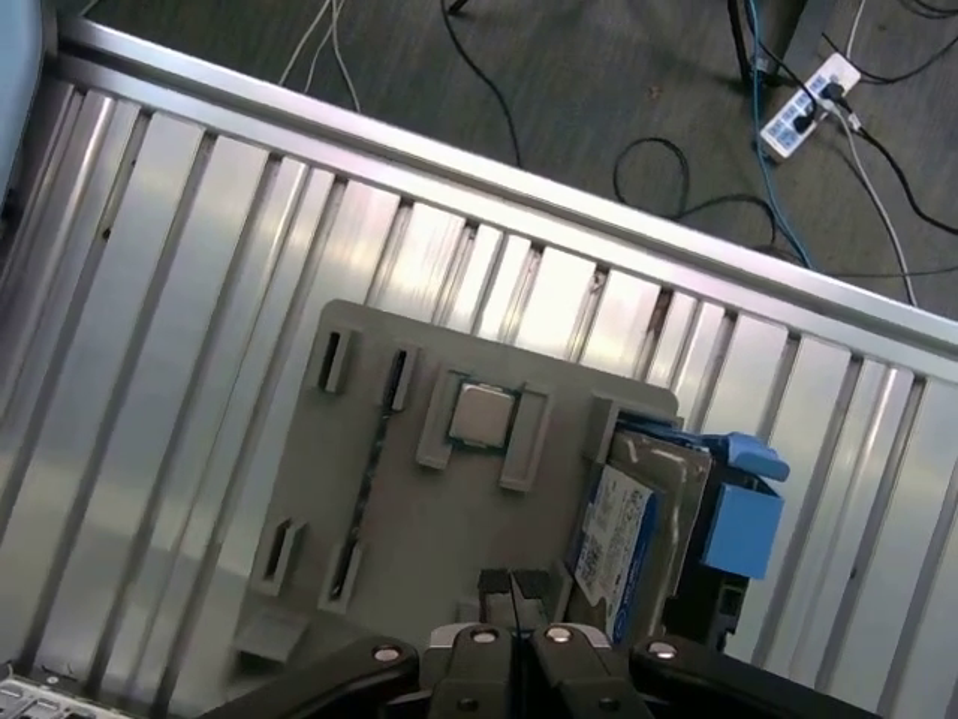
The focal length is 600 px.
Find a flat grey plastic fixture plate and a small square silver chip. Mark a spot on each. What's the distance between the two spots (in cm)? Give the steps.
Flat grey plastic fixture plate: at (436, 531), depth ≈ 33.0 cm
Small square silver chip: at (482, 415), depth ≈ 32.4 cm
Offset across the image ≈ 7.0 cm
Depth offset = 33.0 - 32.4 = 0.6 cm
Total distance = √(offset across the image² + depth offset²) = √(7.0² + 0.6²) = 7.0 cm
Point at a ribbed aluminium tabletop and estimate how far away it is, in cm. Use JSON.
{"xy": [181, 300], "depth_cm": 33.9}
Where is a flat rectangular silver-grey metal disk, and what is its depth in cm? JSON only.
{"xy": [621, 525], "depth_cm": 25.0}
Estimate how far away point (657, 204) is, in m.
1.197
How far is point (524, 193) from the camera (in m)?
0.343
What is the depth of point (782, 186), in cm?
120.2
